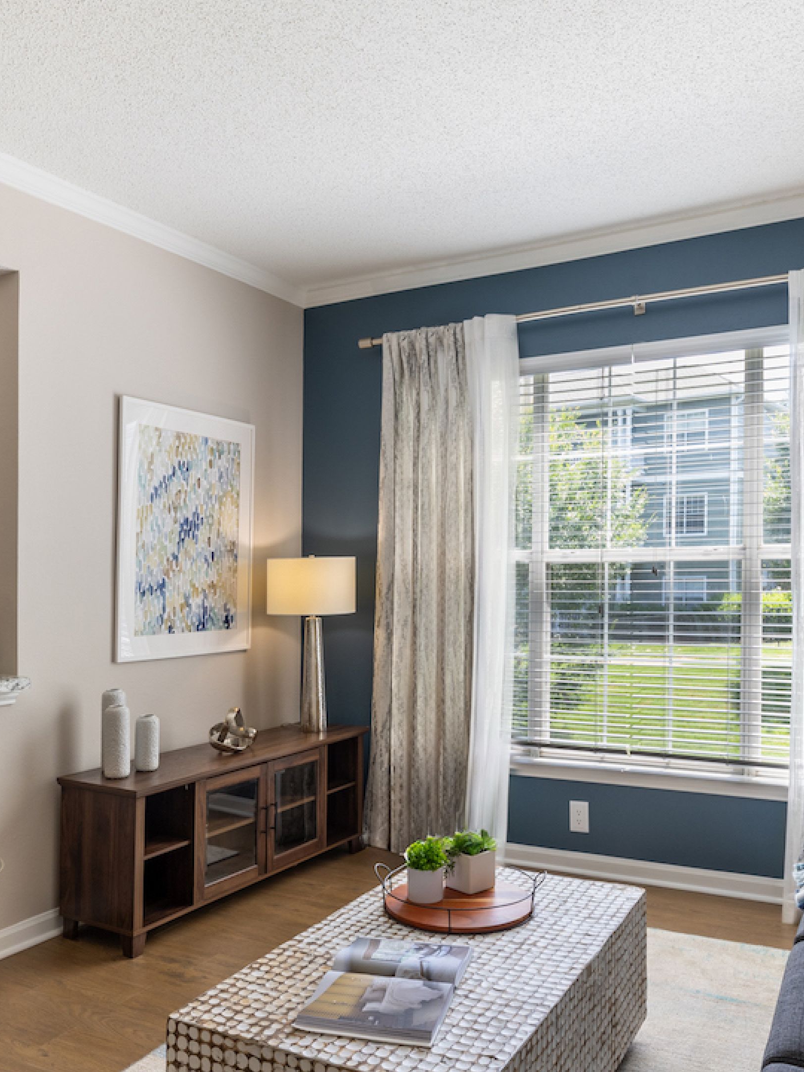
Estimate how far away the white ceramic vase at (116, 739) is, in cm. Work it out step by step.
Edge pixels: (116, 688), (116, 778)
Physical size ~ 32.6 cm
Apparent size = 778 - 688 = 90 px
Focal length ~ 960 px
Depth = focal length * physical size / apparent size = 960 * 32.6 / 90 = 347.7 cm
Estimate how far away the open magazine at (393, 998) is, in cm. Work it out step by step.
Edge pixels: (293, 1024), (470, 948)
Physical size ~ 39.9 cm
Apparent size = sqrt((470 - 293)**2 + (1024 - 948)**2) = 193 px
Depth = focal length * physical size / apparent size = 960 * 39.9 / 193 = 198.5 cm
